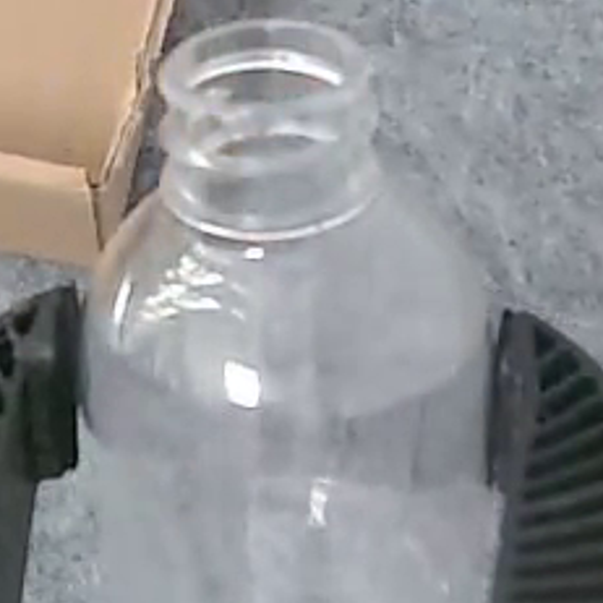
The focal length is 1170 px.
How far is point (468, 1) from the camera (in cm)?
28.4
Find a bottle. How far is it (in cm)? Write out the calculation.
Location: (291, 322)
Edge pixels: (84, 396), (486, 396)
Span in the image = 486 − 84 = 402 px
Actual span ≈ 4.6 cm
Depth = focal length × actual span / span in the image = 1170 × 4.6 / 402 = 13.4 cm
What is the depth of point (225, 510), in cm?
13.5
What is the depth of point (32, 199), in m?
0.206
